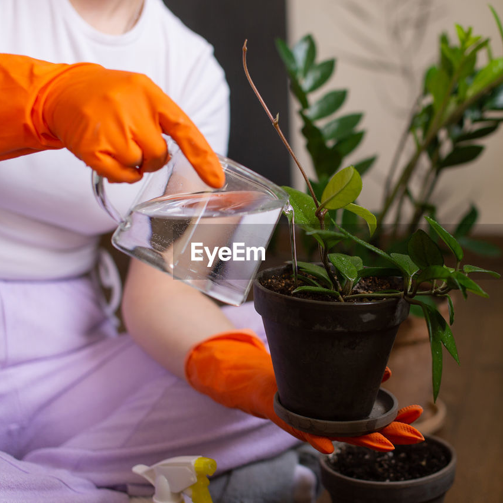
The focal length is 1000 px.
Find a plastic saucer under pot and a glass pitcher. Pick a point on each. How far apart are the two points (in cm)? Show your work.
Plastic saucer under pot: at (343, 427), depth ≈ 89.3 cm
Glass pitcher: at (199, 224), depth ≈ 86.6 cm
Gap across the image ≈ 22.0 cm
Depth gap = 89.3 - 86.6 = 2.7 cm
Straight-line distance = √(gap across the image² + depth gap²) = √(22.0² + 2.7²) = 22.2 cm
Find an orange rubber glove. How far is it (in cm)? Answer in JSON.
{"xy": [67, 116], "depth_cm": 85.5}
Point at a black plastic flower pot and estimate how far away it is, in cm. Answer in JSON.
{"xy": [327, 349], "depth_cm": 86.5}
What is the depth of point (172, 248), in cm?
87.4
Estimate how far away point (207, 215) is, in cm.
87.2
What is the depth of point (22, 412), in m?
1.147
